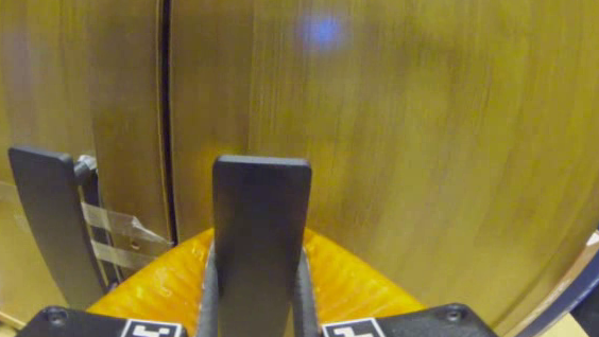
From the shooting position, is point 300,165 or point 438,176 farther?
point 438,176

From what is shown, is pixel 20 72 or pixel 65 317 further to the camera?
pixel 20 72

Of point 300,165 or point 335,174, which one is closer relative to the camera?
point 300,165

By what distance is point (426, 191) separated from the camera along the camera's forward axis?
149 millimetres

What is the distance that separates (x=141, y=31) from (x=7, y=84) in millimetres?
81

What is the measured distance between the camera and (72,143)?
0.131 m

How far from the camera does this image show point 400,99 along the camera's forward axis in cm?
12.7

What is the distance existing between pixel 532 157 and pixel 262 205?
0.445 ft

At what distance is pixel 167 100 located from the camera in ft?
0.407

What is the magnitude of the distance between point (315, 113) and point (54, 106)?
0.116 meters

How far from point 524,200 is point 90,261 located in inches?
8.35

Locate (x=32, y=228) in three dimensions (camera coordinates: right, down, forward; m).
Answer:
(-0.110, 0.037, 0.111)

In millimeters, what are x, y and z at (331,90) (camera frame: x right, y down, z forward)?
(13, -33, 124)

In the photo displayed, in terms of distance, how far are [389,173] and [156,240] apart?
0.115 m

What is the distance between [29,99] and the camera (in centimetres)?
11.8

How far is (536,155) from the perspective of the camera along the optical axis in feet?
0.474

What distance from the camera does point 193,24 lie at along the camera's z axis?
0.109 m

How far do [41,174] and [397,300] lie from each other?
129 mm

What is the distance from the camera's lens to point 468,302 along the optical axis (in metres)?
0.200

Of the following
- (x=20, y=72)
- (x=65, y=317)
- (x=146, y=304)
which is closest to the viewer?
(x=65, y=317)

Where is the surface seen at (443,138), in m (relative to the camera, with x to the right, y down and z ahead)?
(0.062, -0.012, 0.136)

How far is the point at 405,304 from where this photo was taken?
95 millimetres

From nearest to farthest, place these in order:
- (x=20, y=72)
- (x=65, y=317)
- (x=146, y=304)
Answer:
1. (x=65, y=317)
2. (x=146, y=304)
3. (x=20, y=72)
